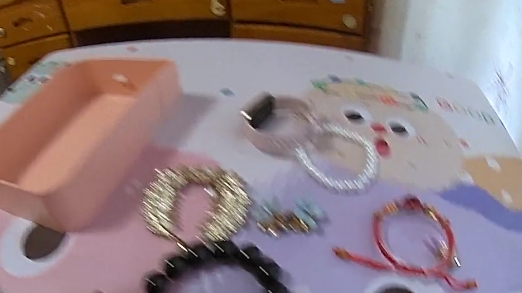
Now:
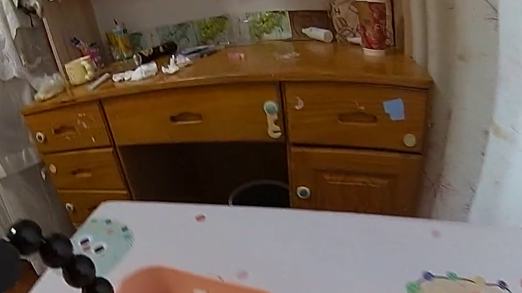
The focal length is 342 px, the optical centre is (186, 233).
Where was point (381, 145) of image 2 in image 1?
[322, 24]
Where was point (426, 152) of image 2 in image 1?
[368, 36]
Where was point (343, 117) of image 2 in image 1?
out of view
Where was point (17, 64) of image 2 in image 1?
out of view
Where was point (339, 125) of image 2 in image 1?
[280, 4]
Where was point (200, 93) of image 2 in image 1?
out of view
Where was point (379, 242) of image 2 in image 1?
[290, 57]
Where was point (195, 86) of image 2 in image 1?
out of view
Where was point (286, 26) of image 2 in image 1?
out of view
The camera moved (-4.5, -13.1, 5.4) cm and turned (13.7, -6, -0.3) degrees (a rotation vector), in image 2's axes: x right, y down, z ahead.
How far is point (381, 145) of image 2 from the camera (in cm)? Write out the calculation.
Same point in image 1: (322, 24)
Lens distortion: too large to triangulate
Depth ≈ 66.3 cm
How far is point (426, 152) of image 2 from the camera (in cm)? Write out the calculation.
Same point in image 1: (368, 36)
Lens distortion: too large to triangulate
Depth ≈ 63.8 cm
